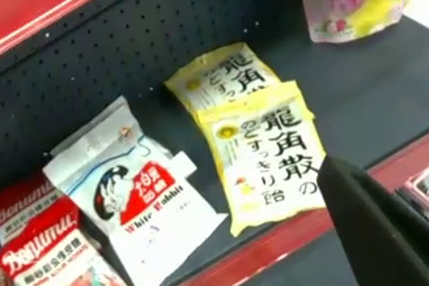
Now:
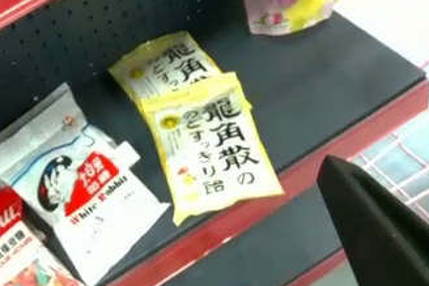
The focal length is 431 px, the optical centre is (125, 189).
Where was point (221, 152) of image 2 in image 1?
[281, 161]
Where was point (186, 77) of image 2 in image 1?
[243, 88]
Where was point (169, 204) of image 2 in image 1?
[226, 214]
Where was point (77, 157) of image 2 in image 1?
[133, 166]
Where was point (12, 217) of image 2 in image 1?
[68, 225]
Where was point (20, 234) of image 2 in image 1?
[76, 242]
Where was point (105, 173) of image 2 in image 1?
[161, 182]
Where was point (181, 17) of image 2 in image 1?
[238, 30]
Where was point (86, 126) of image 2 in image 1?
[142, 136]
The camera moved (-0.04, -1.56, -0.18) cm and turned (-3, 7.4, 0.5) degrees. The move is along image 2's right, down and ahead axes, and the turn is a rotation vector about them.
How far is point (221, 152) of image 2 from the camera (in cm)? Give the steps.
Same point in image 1: (281, 161)
Lens distortion: small
With the camera's turn undone = (281, 161) rotated by (3, -7.4, -0.5) degrees = (221, 139)
Parallax in y = 139 - 152 = -13 px
Pixels from centre = 139 - 189 = -50 px
Depth = (focal length * move down - pixels from centre * move ahead) / parallax = (431 * (-1.56) - (-50) * (-0.18)) / (-13) = (-672.36 - 9) / (-13) = -681.36 / (-13) = 52.4 cm
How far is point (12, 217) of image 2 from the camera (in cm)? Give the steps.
Same point in image 1: (68, 225)
Lens distortion: small
With the camera's turn undone = (68, 225) rotated by (3, -7.4, -0.5) degrees = (11, 204)
Parallax in y = 204 - 217 = -13 px
Pixels from centre = 204 - 189 = 15 px
Depth = (focal length * move down - pixels from centre * move ahead) / parallax = (431 * (-1.56) - 15 * (-0.18)) / (-13) = (-672.36 - (-2.7)) / (-13) = -669.66 / (-13) = 51.5 cm
